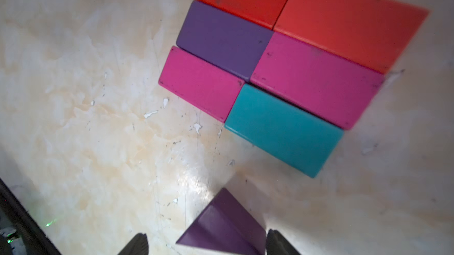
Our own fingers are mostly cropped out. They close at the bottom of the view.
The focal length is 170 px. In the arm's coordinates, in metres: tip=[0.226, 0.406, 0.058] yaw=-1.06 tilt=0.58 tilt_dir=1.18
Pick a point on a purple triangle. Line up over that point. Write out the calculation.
Purple triangle: at (224, 229)
Spot straight below the gripper: (214, 231)
Error right in the image ≈ 0.007 m
Error up in the image ≈ 0.002 m
Image right, in the arm's axes = (cos(yaw), sin(yaw)) = (cos(-1.06), sin(-1.06)) = (0.489, -0.872)
Image up, in the arm's axes = (-sin(yaw), cos(yaw)) = (0.872, 0.489)
Move = error right × image right + error up × image up = 0.007 × (0.489, -0.872) + 0.002 × (0.872, 0.489) = (0.005, -0.005) m
Goal = tip + move = (0.226, 0.406) + (0.005, -0.005) = (0.231, 0.401) m
Length of the move = √(0.005² + (-0.005)²) = 0.007 m
Lined up before moving (within 0.02 m)? 0.007 < 0.02, so yes
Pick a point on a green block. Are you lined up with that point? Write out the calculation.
Green block: at (295, 136)
Spot straight below the gripper: (214, 231)
Error right in the image ≈ 0.045 m
Error up in the image ≈ 0.054 m
Image right, in the arm's axes = (cos(yaw), sin(yaw)) = (cos(-1.06), sin(-1.06)) = (0.489, -0.872)
Image up, in the arm's axes = (-sin(yaw), cos(yaw)) = (0.872, 0.489)
Move = error right × image right + error up × image up = 0.045 × (0.489, -0.872) + 0.054 × (0.872, 0.489) = (0.069, -0.013) m
Goal = tip + move = (0.226, 0.406) + (0.069, -0.013) = (0.295, 0.393) m
Length of the move = √(0.069² + (-0.013)²) = 0.070 m
Lined up (within 0.02 m)? 0.070 ≥ 0.02, so no
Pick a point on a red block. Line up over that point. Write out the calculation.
Red block: at (364, 28)
Spot straight below the gripper: (214, 231)
Error right in the image ≈ 0.075 m
Error up in the image ≈ 0.105 m
Image right, in the arm's axes = (cos(yaw), sin(yaw)) = (cos(-1.06), sin(-1.06)) = (0.489, -0.872)
Image up, in the arm's axes = (-sin(yaw), cos(yaw)) = (0.872, 0.489)
Move = error right × image right + error up × image up = 0.075 × (0.489, -0.872) + 0.105 × (0.872, 0.489) = (0.128, -0.014) m
Goal = tip + move = (0.226, 0.406) + (0.128, -0.014) = (0.354, 0.392) m
Length of the move = √(0.128² + (-0.014)²) = 0.129 m
Lined up before moving (within 0.02 m)? 0.129 ≥ 0.02, so no
